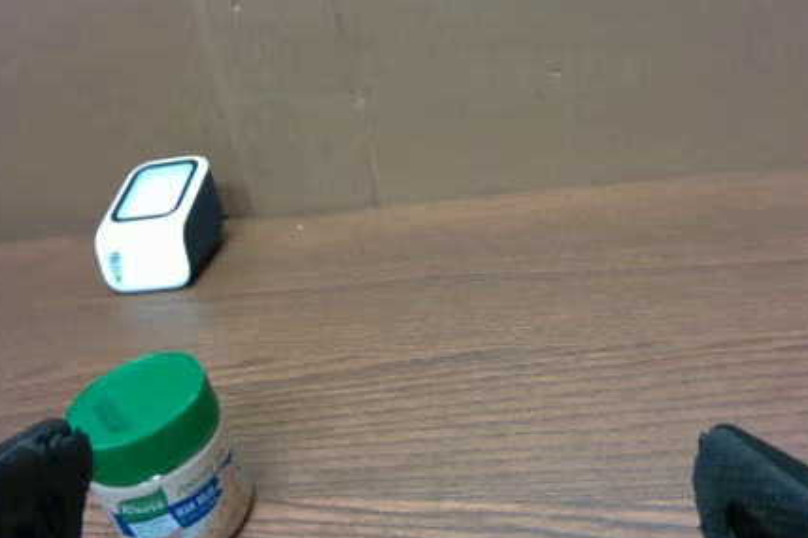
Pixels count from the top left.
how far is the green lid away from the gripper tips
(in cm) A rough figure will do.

Roughly 22 centimeters

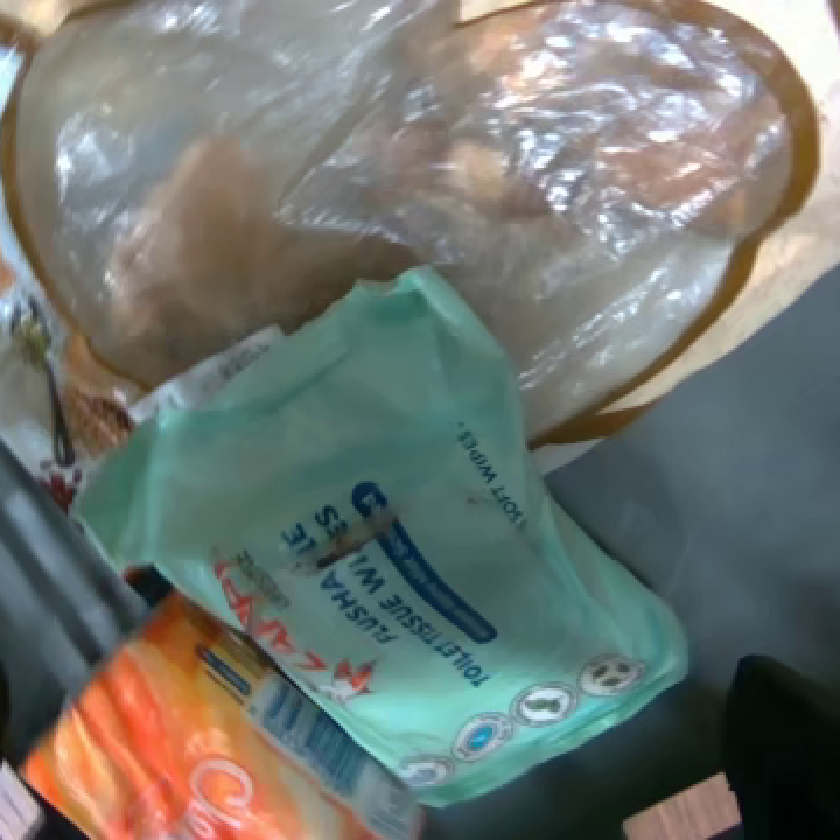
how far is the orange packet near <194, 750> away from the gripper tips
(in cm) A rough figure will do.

Roughly 7 centimeters

